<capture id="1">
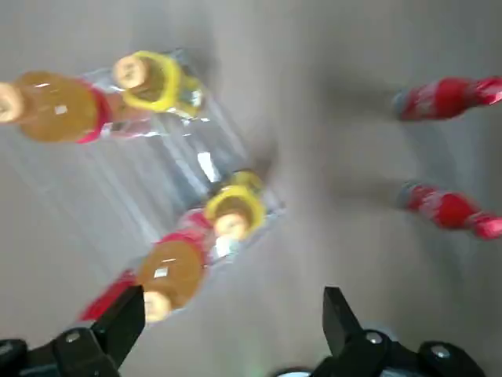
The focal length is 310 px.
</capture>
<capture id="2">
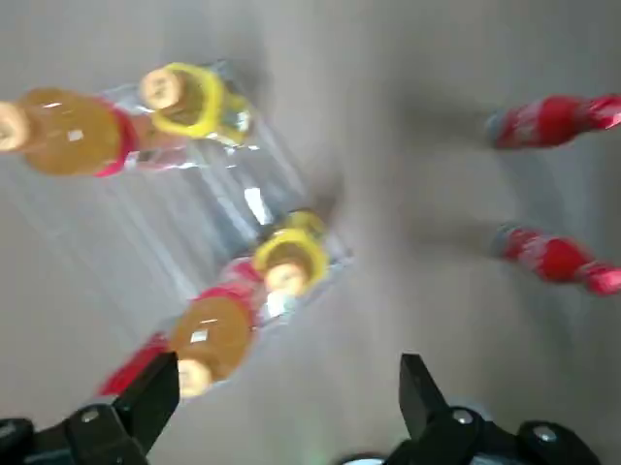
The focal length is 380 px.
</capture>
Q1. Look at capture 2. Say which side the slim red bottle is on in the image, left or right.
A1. Right.

